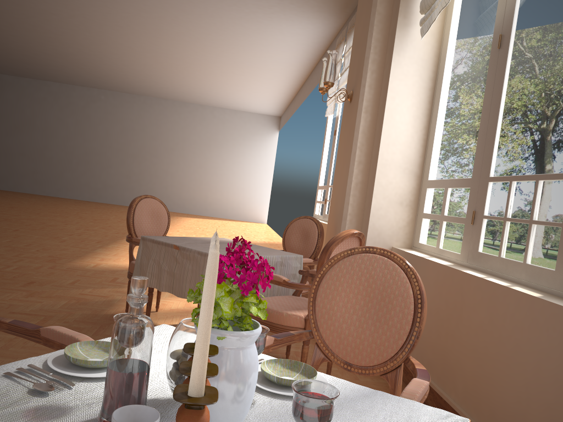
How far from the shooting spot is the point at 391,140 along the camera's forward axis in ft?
11.7

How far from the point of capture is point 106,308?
151 inches

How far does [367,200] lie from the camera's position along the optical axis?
12.1ft

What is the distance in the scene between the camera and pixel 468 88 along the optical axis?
3063mm

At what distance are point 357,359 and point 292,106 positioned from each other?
13.5m

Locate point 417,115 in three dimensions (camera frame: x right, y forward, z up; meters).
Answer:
(1.00, 3.58, 0.75)

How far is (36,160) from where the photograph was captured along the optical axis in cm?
1721

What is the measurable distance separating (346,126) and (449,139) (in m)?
1.02

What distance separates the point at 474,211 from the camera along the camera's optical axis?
276 cm

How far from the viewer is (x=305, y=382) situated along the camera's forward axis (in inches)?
25.5

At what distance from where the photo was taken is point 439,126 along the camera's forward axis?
11.3ft

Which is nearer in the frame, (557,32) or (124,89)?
(557,32)

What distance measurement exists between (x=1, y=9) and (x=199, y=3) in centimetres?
460

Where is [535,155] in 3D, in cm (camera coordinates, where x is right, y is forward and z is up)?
(119, 229, 29)

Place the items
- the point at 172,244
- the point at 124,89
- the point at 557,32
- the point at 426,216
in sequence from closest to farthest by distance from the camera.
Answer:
the point at 557,32 < the point at 172,244 < the point at 426,216 < the point at 124,89

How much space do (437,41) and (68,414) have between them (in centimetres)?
355

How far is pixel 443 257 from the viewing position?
309 cm

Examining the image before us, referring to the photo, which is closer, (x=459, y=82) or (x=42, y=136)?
(x=459, y=82)

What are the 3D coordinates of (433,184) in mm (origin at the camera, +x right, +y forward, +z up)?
(1055, 3383, 226)

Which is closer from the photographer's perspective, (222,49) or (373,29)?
(373,29)

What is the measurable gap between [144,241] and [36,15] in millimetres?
8743

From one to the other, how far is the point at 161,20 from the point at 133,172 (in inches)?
366

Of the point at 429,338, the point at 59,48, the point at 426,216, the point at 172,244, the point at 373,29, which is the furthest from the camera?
the point at 59,48
